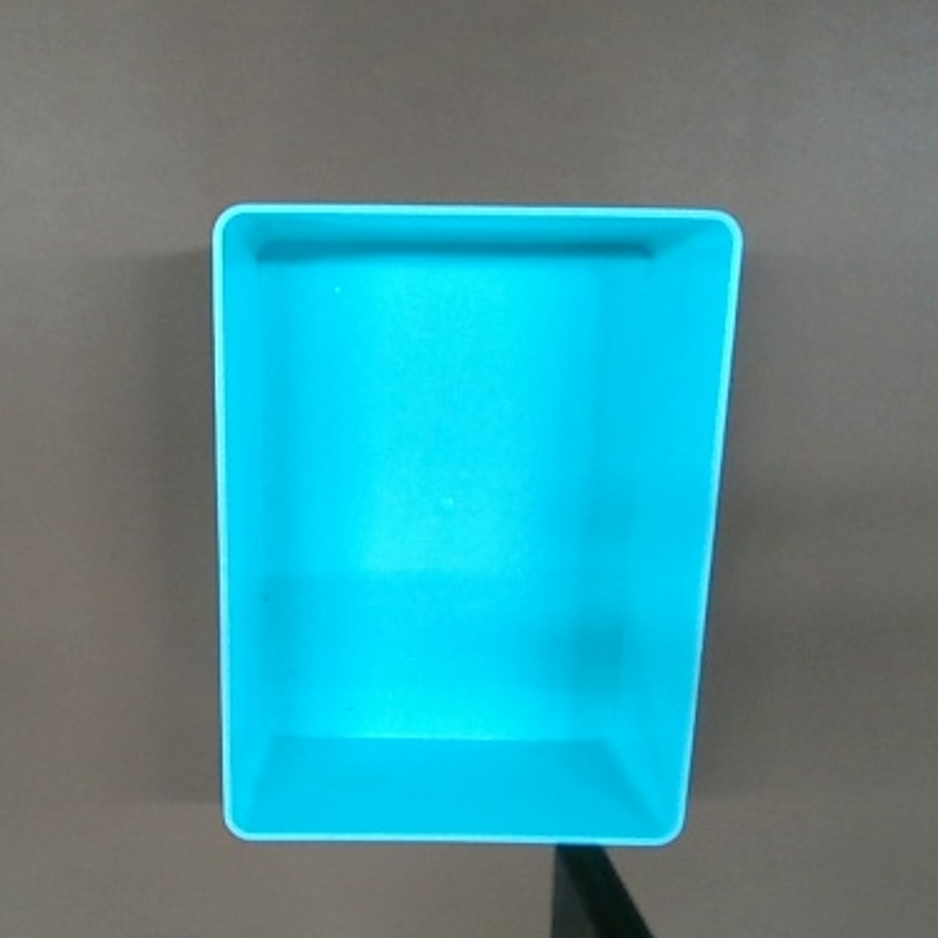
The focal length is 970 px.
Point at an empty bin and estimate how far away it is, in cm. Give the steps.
Location: (474, 216)
Edges: (218, 525), (716, 525)
Apparent size = 716 - 218 = 498 px
Actual size ~ 23.5 cm
Distance = focal length * actual size / apparent size = 970 * 23.5 / 498 = 45.8 cm
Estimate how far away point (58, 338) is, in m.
0.535
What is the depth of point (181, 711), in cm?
58.3
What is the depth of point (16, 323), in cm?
53.3
